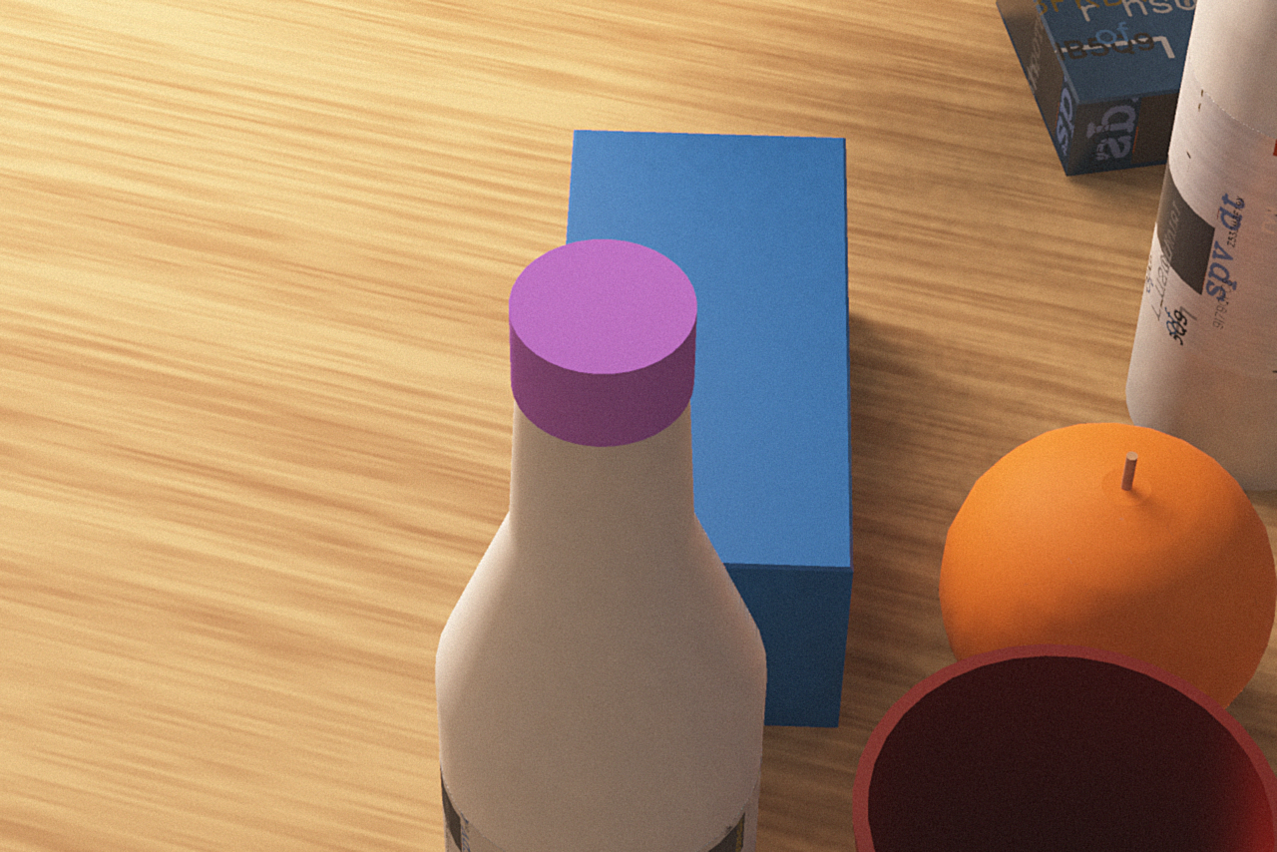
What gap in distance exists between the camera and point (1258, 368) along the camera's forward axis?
75.0cm

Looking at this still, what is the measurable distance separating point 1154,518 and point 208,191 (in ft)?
0.97

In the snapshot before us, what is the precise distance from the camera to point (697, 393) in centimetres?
72.1

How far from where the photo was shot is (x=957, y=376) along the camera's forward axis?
806mm

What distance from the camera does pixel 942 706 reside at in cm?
62.4

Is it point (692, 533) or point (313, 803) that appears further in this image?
point (313, 803)

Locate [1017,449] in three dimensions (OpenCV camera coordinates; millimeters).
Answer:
(86, 5, 712)

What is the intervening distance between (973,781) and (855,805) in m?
0.05

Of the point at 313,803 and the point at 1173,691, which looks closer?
the point at 1173,691

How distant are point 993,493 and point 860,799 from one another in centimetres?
12.1

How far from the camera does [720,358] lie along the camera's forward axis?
0.73 metres

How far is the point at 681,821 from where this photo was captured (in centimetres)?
55.8

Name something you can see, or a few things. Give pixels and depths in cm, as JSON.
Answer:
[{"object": "bottle", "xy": [601, 593], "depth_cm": 52.7}]

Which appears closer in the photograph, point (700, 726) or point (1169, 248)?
point (700, 726)

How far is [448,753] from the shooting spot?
0.57m

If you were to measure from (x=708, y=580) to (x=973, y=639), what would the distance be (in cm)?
16.9

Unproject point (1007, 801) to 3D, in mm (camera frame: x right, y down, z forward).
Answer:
(77, 78, 651)

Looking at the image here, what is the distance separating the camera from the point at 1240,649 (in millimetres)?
690
